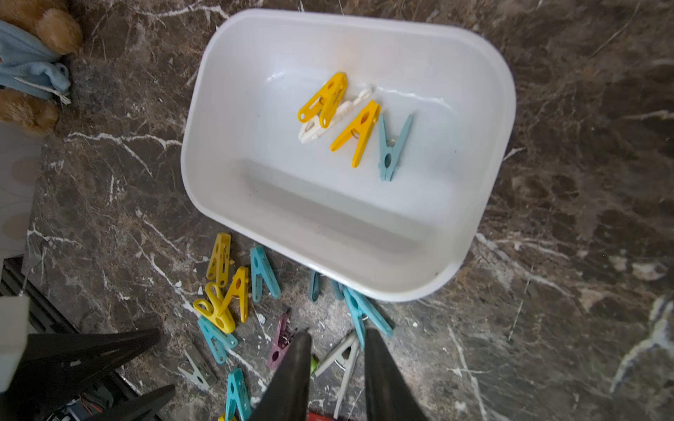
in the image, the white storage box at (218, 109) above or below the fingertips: above
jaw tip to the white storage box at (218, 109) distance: 9 inches
